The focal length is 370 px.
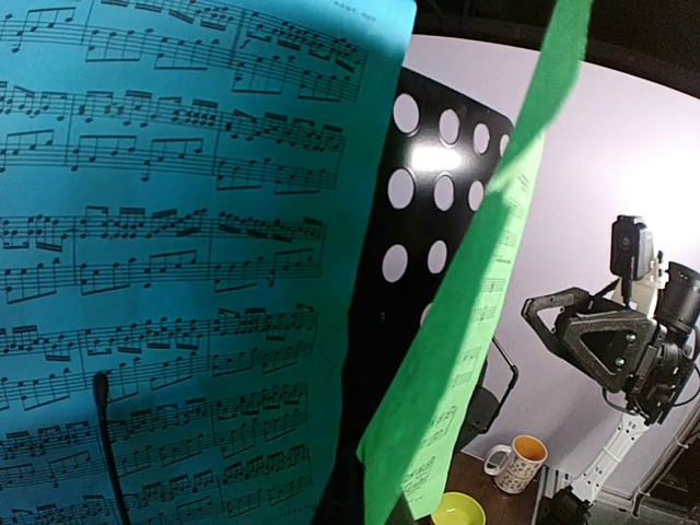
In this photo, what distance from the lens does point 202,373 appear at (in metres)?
0.14

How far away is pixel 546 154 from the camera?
2.171 ft

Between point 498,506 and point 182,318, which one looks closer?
point 182,318

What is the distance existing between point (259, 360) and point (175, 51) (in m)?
0.13

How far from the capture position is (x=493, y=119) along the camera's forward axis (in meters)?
0.26

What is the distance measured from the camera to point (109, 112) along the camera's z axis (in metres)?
0.09

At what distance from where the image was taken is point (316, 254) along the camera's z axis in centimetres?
16.3

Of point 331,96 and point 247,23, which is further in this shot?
point 331,96

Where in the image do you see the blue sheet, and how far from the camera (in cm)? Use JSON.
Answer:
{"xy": [165, 275], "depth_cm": 12.1}

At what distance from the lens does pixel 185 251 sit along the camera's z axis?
4.90 inches

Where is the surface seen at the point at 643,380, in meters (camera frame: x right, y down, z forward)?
(0.232, 0.087, 0.232)

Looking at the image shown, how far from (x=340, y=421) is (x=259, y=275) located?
103 mm

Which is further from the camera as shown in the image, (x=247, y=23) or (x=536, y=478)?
(x=536, y=478)

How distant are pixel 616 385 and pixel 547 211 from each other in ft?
1.76

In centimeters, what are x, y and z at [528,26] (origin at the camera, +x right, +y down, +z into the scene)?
(160.9, -235.0, 271.4)

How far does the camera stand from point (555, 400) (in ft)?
2.45

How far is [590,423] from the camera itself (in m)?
0.71

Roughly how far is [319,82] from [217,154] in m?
0.05
